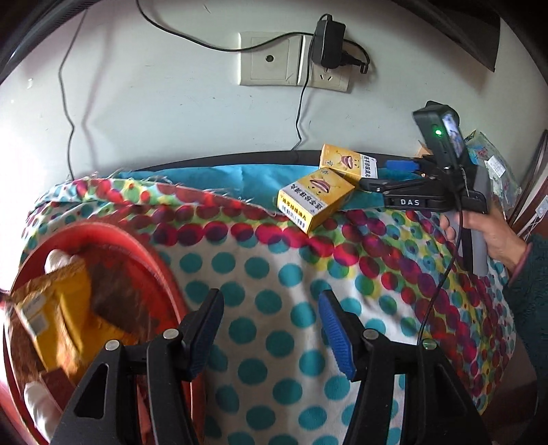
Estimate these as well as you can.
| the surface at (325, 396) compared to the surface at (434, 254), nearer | the surface at (325, 396) |
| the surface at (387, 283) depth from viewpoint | 203 millimetres |
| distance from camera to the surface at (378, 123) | 323 millimetres |
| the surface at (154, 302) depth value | 176 millimetres |
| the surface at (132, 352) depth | 62 millimetres |
